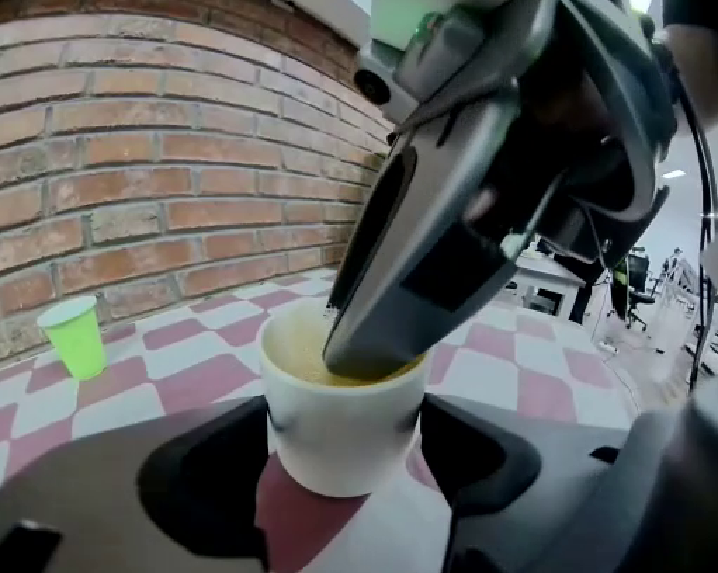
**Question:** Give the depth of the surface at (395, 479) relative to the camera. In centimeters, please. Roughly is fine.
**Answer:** Around 10 cm

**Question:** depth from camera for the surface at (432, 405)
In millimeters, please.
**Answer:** Around 77 mm

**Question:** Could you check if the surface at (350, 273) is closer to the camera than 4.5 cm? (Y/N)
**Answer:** N

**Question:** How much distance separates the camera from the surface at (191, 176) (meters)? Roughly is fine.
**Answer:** Around 0.29 m

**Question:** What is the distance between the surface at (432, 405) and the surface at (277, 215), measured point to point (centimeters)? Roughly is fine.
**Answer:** Around 48 cm

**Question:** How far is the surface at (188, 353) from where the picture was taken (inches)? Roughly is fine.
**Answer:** Around 8 in

